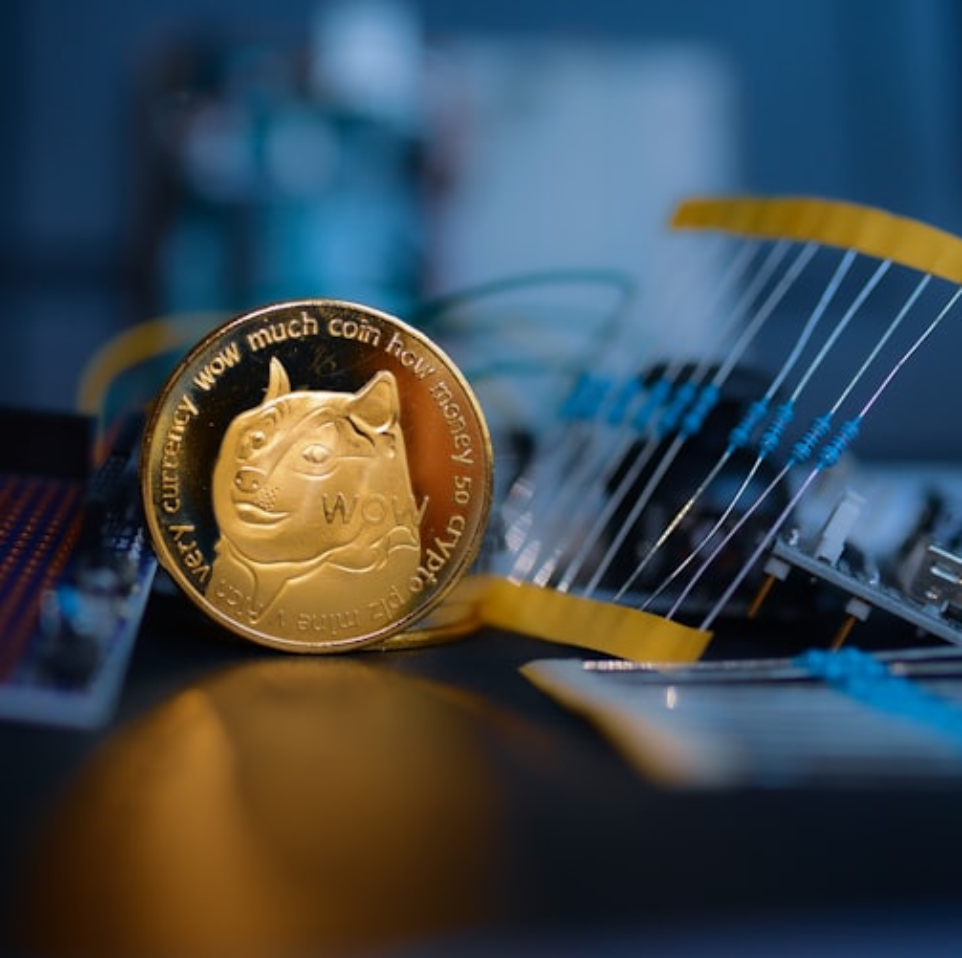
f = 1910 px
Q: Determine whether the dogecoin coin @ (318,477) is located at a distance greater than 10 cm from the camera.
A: Yes.
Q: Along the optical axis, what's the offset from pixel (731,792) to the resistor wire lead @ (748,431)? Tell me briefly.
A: Just about 5.7 cm.
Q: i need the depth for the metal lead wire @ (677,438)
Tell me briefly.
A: 24.0 cm or so.
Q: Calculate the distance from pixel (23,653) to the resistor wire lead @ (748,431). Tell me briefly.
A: Straight line: 8.9 cm.
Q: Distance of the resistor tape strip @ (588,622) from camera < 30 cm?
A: Yes.
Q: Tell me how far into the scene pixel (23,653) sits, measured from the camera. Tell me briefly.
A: 19.5 cm from the camera.
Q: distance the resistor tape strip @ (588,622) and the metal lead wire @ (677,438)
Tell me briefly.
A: Somewhere around 2.9 cm.
